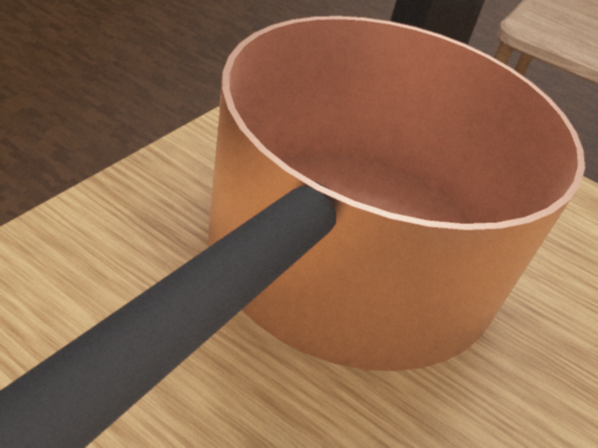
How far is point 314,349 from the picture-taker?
30.8cm

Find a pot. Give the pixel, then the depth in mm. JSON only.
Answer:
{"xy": [370, 264], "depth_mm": 264}

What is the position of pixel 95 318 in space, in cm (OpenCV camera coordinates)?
(-9.3, 4.3, 30.5)

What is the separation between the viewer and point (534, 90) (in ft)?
1.131

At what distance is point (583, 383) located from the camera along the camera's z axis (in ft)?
1.084

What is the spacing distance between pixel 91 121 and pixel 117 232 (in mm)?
1267

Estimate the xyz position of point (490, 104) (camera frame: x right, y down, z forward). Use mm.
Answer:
(106, -67, 371)

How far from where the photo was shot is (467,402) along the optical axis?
0.309 metres

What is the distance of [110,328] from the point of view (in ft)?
0.538

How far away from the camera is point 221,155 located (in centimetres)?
29.9

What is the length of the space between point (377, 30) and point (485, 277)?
165 mm

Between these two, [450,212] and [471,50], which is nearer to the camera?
[471,50]

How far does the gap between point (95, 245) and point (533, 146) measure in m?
0.232

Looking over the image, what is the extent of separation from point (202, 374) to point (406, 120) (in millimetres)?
203

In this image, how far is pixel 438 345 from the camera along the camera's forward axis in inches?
12.13

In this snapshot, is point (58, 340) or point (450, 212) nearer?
point (58, 340)

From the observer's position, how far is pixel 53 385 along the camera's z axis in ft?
0.475

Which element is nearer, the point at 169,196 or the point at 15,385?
the point at 15,385
